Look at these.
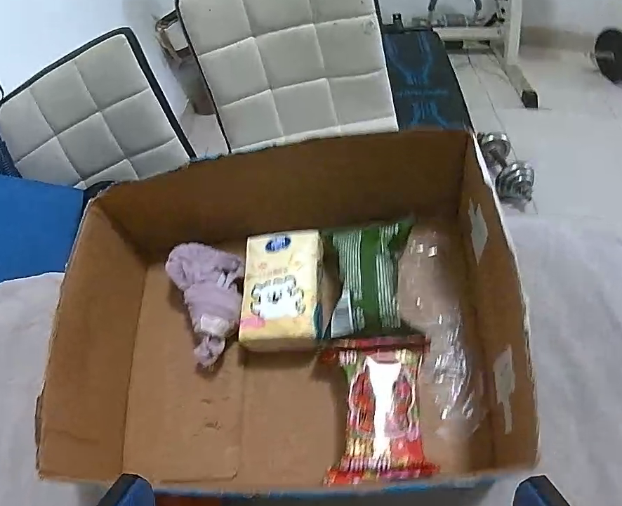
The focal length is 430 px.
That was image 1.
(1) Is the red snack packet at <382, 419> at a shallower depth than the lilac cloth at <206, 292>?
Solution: Yes
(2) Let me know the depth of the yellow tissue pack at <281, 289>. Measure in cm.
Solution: 33.8 cm
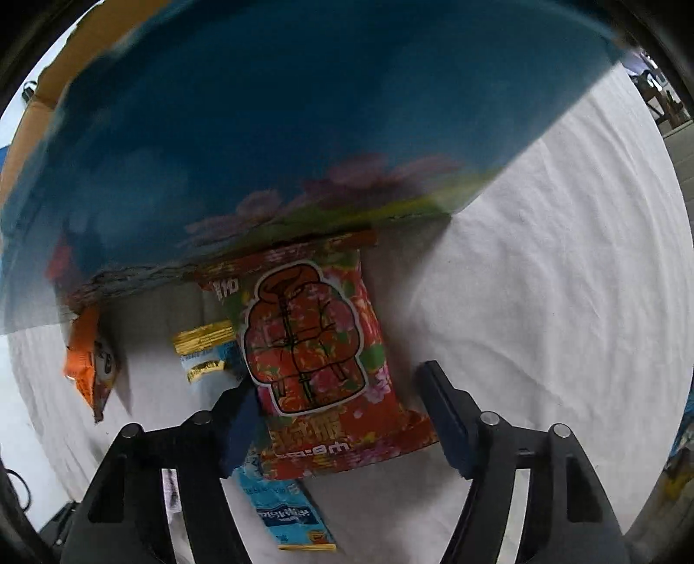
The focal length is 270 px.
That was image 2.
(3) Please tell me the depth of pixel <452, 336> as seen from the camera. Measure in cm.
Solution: 11.0 cm
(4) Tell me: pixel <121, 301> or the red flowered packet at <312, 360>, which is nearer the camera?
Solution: The red flowered packet at <312, 360>
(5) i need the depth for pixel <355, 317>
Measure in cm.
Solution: 10.0 cm
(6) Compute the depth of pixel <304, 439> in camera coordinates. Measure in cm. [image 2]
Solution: 9.3 cm
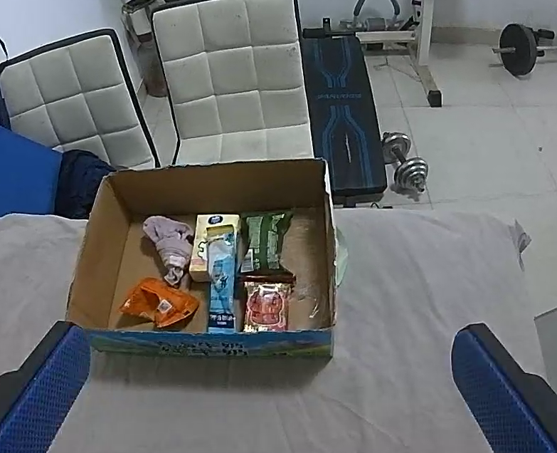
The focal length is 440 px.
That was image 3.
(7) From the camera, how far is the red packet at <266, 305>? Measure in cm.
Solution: 56.6 cm
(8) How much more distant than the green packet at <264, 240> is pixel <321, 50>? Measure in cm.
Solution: 124.4 cm
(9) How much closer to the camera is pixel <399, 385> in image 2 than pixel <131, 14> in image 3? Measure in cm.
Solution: 167.2 cm
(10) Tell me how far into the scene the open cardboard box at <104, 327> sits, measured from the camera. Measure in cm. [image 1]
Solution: 35.6 cm
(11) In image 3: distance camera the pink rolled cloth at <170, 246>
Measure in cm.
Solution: 61.8 cm
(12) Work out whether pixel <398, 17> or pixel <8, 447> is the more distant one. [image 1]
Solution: Pixel <398, 17>
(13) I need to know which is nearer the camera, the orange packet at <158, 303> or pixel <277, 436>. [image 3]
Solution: Pixel <277, 436>
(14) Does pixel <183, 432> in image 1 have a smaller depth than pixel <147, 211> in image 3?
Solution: Yes
